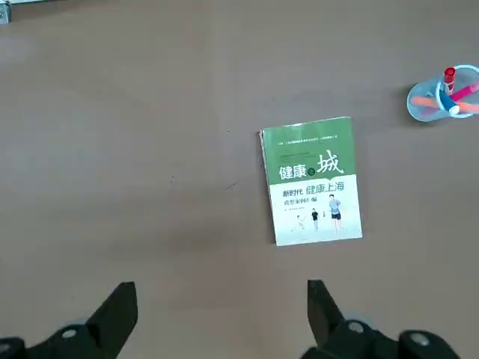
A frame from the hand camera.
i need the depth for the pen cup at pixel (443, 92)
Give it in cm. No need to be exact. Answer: approximately 52 cm
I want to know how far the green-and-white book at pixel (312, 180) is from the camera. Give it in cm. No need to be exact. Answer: approximately 58 cm
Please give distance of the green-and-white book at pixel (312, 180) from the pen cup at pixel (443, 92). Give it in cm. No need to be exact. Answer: approximately 28 cm
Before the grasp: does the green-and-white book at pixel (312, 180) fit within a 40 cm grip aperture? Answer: yes
